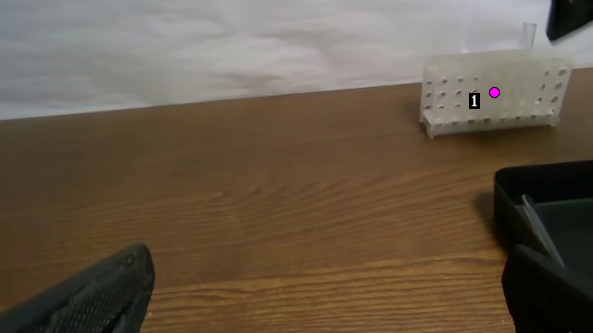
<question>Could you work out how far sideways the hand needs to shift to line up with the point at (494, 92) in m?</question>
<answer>right by 0.193</answer>
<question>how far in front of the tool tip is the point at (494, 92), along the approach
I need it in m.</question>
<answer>0.378</answer>
